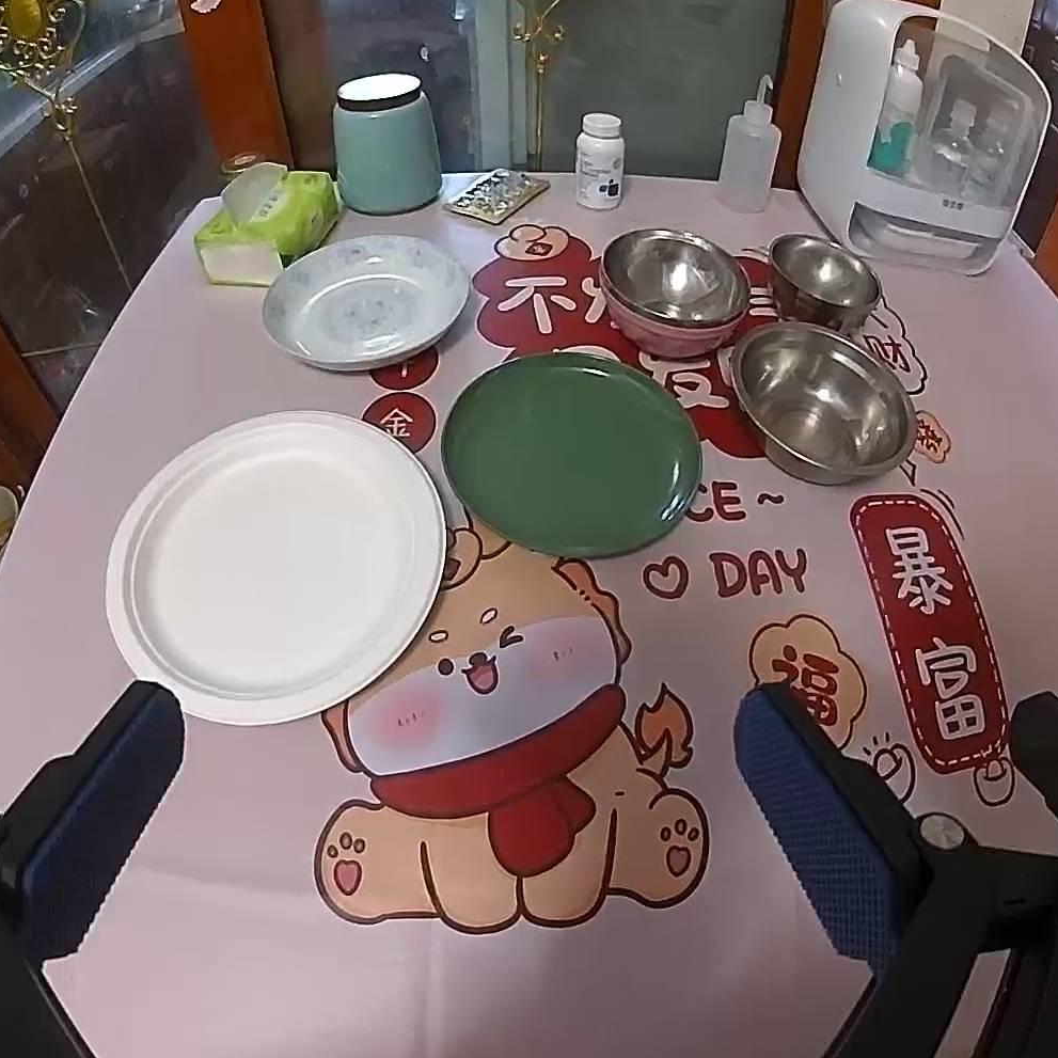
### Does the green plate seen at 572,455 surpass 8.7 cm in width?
Yep.

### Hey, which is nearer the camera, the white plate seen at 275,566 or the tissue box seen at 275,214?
white plate

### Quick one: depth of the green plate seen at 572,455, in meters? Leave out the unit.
0.45

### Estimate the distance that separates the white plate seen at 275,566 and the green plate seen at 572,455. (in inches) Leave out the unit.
8

